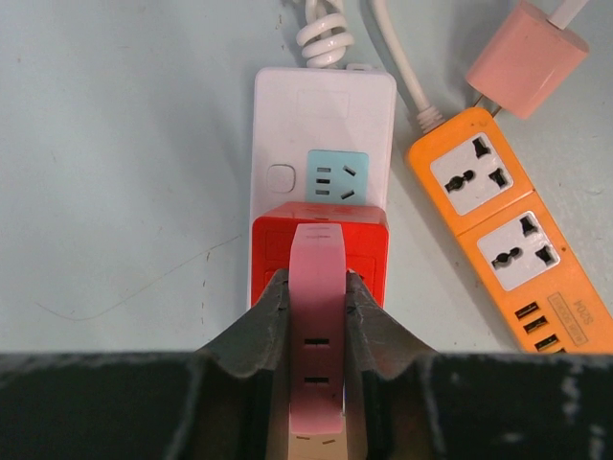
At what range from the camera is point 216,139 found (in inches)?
10.54

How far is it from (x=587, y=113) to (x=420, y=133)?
0.314 ft

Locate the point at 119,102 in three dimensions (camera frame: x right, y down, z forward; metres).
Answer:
(-0.122, -0.084, 0.275)

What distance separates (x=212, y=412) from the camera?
0.155ft

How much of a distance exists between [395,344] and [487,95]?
0.182 m

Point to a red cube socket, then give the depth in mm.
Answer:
[368,249], 171 mm

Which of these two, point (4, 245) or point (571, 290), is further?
point (4, 245)

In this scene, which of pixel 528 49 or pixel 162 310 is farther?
pixel 162 310

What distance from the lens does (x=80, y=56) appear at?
0.898ft

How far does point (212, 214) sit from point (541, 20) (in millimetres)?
214

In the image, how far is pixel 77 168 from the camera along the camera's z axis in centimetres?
28.7

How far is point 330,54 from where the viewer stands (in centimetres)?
22.8

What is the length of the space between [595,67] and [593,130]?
0.115ft

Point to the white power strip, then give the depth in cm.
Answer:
[325, 106], 22.3 cm

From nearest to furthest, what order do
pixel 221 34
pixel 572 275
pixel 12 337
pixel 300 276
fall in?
pixel 300 276 < pixel 572 275 < pixel 221 34 < pixel 12 337

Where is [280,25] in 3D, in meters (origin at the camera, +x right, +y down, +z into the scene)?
(-0.016, -0.124, 0.250)

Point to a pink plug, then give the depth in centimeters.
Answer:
(317, 287), 11.6 centimeters

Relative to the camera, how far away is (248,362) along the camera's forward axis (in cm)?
7.4

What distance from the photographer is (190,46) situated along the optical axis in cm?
26.1

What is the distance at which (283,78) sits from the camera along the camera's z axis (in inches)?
8.83
